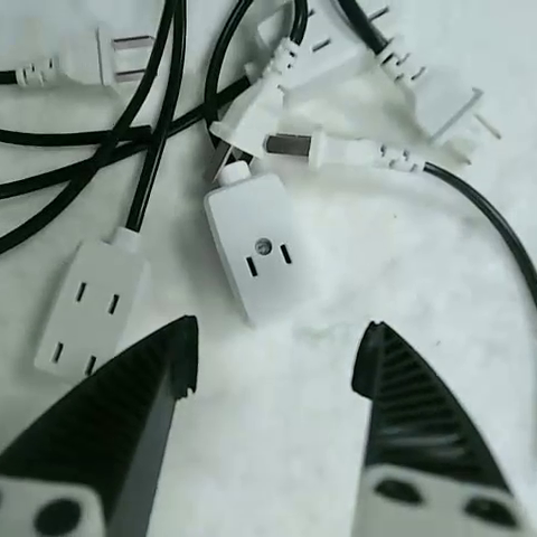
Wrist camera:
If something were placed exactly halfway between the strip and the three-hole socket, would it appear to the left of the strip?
no
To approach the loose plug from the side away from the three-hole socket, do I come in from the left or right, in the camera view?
left
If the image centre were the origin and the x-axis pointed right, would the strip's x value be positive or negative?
negative
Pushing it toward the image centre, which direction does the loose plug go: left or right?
right
